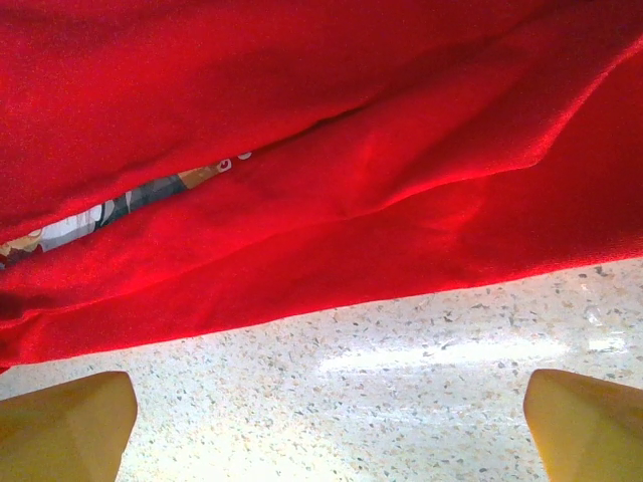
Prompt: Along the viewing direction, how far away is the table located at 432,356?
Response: 160 mm

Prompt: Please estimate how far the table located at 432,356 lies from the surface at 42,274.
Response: 248 mm

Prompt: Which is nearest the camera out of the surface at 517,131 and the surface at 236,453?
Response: The surface at 517,131

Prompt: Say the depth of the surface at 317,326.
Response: 184 mm

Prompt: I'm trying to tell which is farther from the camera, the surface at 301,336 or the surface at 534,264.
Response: The surface at 301,336

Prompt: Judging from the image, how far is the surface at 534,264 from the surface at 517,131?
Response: 42 mm

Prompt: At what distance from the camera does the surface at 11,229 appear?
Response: 278 mm

